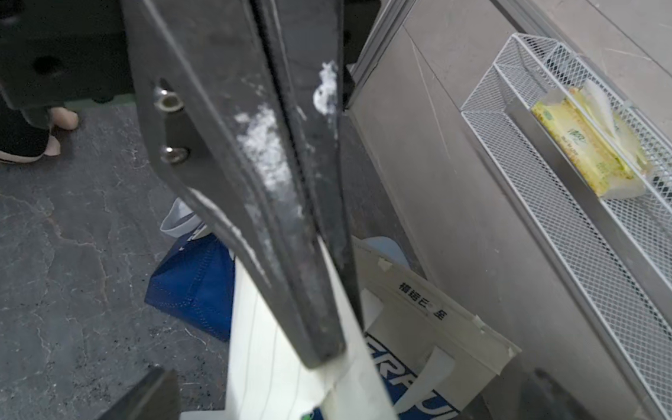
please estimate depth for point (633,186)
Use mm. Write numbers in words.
four hundred fourteen millimetres
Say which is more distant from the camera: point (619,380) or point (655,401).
point (619,380)
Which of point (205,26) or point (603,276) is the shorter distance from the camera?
point (205,26)
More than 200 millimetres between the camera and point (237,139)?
no
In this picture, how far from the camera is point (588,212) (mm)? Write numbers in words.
five hundred thirty-eight millimetres
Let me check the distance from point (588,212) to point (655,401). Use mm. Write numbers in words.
two hundred twenty-four millimetres
